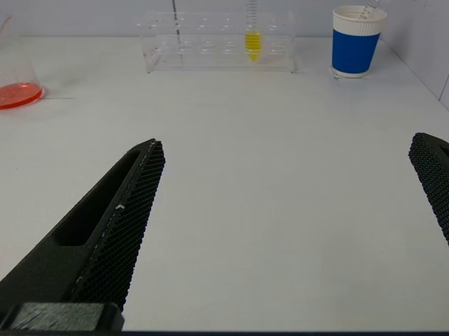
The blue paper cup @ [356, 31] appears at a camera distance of 0.457m.
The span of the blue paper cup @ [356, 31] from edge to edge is 0.063m.
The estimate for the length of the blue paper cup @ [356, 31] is 0.110m.
